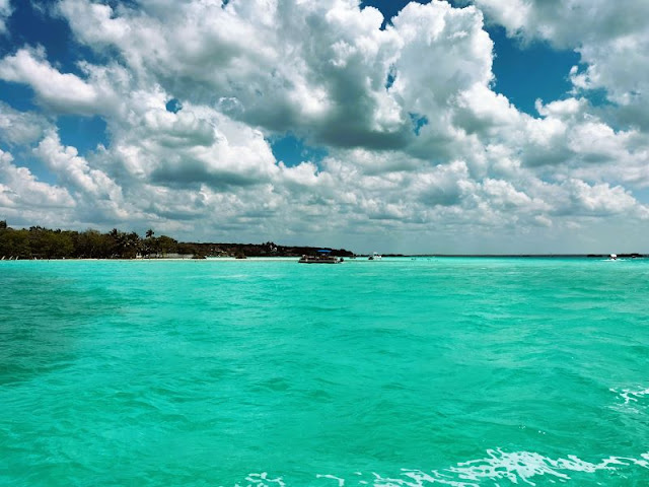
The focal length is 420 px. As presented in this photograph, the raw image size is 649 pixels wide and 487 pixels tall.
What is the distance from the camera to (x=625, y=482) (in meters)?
7.36

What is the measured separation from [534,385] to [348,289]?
136 ft

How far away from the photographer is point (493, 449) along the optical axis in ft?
28.8

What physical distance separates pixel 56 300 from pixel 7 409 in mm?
32463

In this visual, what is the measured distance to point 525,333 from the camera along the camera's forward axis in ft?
76.9

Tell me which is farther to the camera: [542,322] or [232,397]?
[542,322]

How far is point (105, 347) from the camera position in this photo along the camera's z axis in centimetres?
1964

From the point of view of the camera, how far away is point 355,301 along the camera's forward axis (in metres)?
40.5

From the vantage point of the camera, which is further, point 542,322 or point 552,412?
point 542,322

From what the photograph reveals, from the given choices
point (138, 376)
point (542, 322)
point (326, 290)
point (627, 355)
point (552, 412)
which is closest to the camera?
point (552, 412)

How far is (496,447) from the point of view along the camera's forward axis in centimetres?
887

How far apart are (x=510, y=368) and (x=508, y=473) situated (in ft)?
28.0

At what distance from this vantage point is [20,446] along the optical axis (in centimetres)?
895

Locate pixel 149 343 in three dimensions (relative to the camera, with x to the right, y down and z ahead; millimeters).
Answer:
(-8582, 4901, 20594)

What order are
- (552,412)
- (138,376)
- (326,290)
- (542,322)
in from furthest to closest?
(326,290) → (542,322) → (138,376) → (552,412)

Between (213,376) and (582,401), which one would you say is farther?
(213,376)

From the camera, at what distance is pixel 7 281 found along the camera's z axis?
202 feet

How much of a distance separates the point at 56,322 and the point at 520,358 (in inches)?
1070

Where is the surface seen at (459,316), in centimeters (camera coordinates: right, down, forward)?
(982, 526, 3045)

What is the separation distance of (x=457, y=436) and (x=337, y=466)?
308 cm

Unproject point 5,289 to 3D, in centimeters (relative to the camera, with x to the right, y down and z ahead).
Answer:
(-3690, 534, 4856)

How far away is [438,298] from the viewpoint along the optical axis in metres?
43.3

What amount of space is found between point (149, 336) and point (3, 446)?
13.9m
